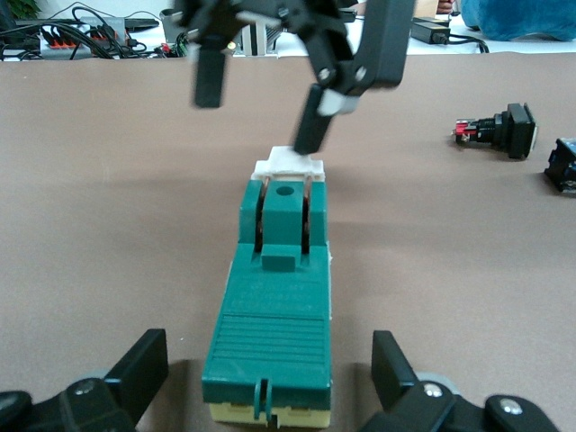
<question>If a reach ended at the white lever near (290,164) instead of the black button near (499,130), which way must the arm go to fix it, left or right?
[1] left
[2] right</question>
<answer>2</answer>
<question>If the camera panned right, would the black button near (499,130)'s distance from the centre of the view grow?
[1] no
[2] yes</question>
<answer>1</answer>
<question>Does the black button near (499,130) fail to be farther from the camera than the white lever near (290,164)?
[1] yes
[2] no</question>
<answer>2</answer>
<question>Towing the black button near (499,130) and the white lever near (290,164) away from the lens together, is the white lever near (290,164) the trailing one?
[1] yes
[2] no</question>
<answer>1</answer>
